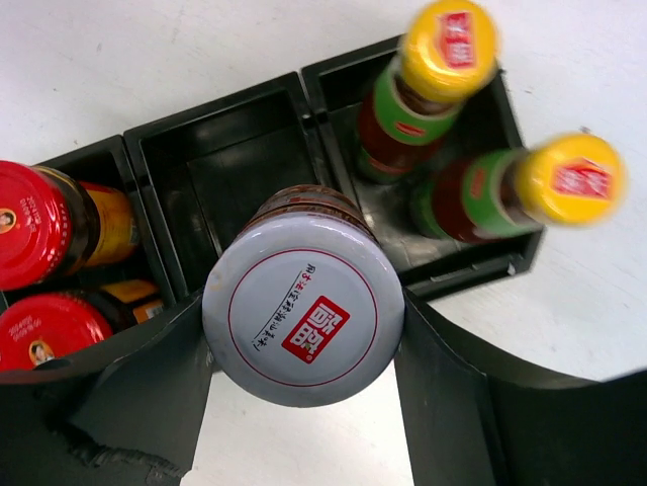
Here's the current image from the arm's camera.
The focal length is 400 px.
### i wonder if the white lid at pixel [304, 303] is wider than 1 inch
Yep

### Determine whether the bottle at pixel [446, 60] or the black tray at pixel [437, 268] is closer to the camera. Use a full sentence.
Looking at the bottle at pixel [446, 60] and the black tray at pixel [437, 268], the camera sits closer to the bottle.

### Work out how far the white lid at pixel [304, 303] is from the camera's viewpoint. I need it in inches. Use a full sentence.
In this image, the depth of the white lid at pixel [304, 303] is roughly 4.6 inches.

